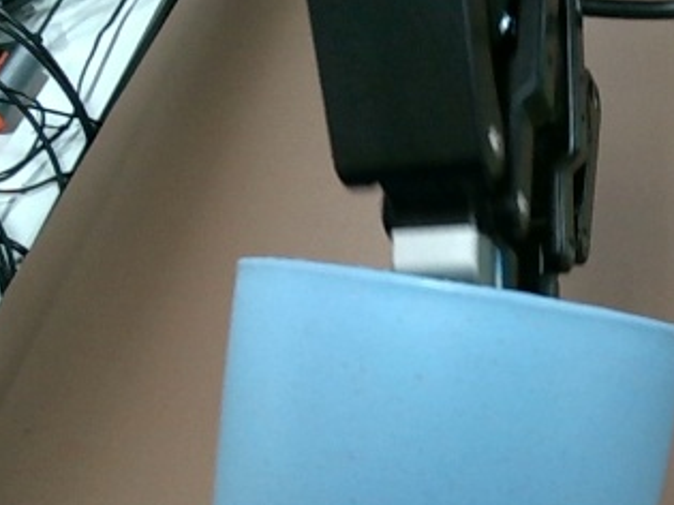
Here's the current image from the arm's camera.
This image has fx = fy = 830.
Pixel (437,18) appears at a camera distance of 146 mm.
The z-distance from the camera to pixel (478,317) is 146 mm.
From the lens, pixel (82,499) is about 547 mm away.
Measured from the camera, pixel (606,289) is 621 mm away.
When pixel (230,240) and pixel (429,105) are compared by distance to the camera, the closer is pixel (429,105).
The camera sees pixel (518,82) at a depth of 162 mm.
